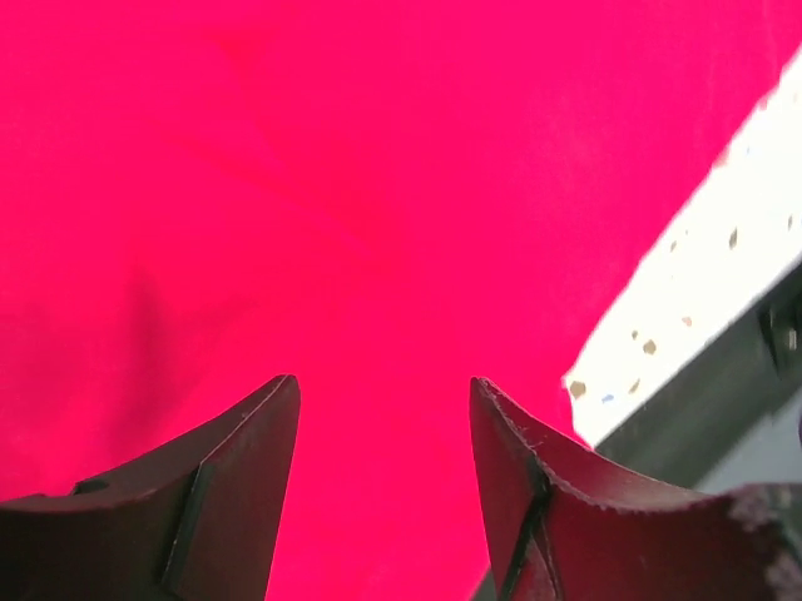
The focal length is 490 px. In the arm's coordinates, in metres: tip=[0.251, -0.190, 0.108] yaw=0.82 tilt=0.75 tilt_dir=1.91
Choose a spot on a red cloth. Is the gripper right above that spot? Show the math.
Red cloth: pixel (385, 200)
Going straight down, the gripper lands at: (308, 319)
Error right in the image ~ 0.039 m
Error up in the image ~ 0.056 m
Image right, in the arm's axes = (cos(yaw), sin(yaw)) = (cos(0.82), sin(0.82)) = (0.682, 0.731)
Image up, in the arm's axes = (-sin(yaw), cos(yaw)) = (-0.731, 0.682)
Move = error right * image right + error up * image up = 0.039 * (0.682, 0.731) + 0.056 * (-0.731, 0.682) = (-0.014, 0.067) m
Goal = tip + move = (0.251, -0.190) + (-0.014, 0.067) = (0.237, -0.123) m
Length of the move = sqrt((-0.014)**2 + 0.067**2) = 0.068 m
Lined up (within 0.02 m)? 0.068 >= 0.02, so no
